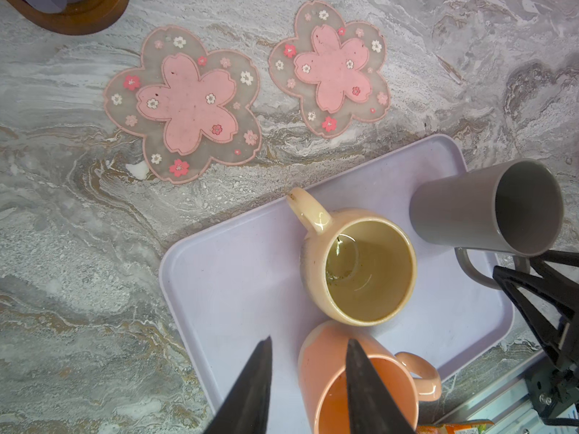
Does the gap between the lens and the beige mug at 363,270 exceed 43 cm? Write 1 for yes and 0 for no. 0
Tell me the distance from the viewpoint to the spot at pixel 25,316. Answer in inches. Close to 9.6 in.
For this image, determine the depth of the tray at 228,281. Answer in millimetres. Roughly 267 mm from the viewpoint.
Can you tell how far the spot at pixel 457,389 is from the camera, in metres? About 0.308 m from the camera.
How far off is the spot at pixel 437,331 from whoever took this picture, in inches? Maybe 11.9 in.
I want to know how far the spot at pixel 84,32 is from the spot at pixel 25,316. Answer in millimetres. Looks like 258 mm.
